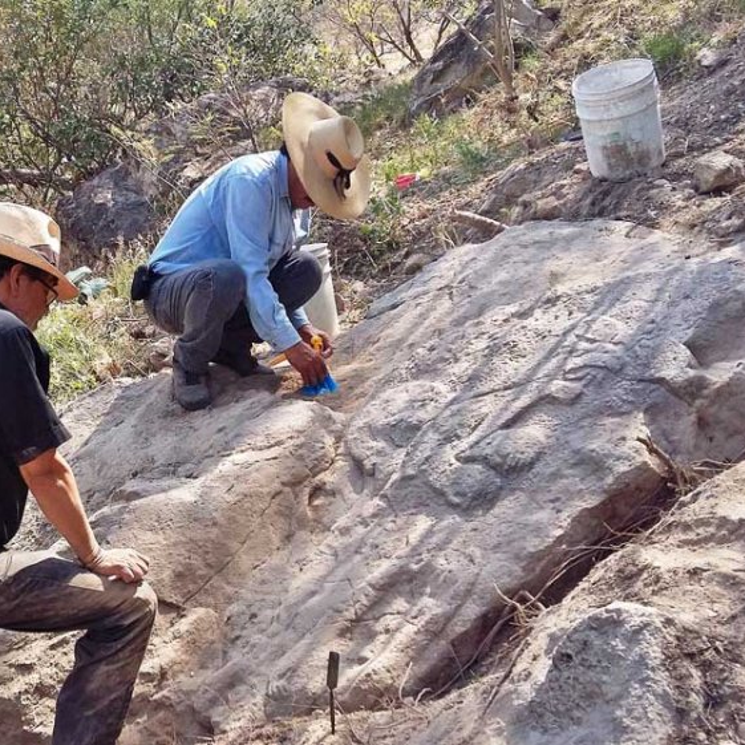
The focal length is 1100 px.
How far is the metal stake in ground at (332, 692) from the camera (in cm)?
283.7
